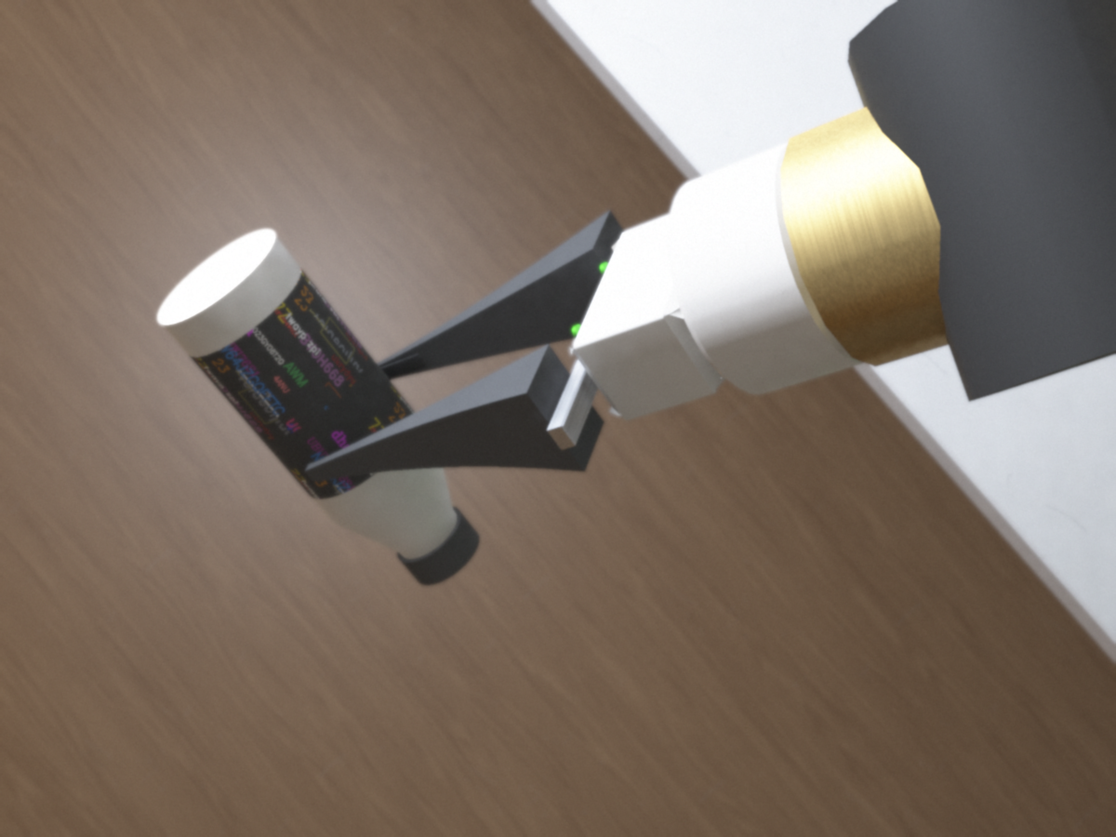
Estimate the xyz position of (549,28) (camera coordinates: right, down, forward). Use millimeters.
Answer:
(-9, -390, 1523)

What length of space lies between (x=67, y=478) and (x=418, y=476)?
3.287ft

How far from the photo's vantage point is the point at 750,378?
0.450m

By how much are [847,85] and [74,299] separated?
906 mm

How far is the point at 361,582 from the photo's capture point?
1461 millimetres

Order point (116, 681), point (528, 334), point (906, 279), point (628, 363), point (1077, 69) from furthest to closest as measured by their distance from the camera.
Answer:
1. point (116, 681)
2. point (528, 334)
3. point (628, 363)
4. point (906, 279)
5. point (1077, 69)

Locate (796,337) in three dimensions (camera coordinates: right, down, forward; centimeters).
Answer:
(6.7, -2.3, 43.1)

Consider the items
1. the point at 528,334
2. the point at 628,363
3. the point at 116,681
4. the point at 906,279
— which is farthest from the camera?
the point at 116,681

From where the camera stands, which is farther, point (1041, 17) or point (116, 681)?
point (116, 681)

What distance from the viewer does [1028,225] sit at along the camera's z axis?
1.226 feet

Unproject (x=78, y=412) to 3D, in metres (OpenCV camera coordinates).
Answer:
(-0.461, -0.006, 1.467)

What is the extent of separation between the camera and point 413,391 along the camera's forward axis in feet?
4.859

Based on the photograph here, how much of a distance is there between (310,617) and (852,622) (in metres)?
0.521

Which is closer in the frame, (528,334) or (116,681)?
(528,334)

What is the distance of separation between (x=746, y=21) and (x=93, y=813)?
0.997 m

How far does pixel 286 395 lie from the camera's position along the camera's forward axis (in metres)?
0.523

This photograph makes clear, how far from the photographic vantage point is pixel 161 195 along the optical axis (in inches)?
58.72

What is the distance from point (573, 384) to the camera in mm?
469

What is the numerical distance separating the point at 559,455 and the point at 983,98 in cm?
16.6

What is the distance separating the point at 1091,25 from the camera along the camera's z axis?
0.367 meters

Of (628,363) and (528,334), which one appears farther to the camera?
(528,334)

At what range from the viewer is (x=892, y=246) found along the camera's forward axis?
1.325ft

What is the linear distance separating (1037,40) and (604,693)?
1147mm
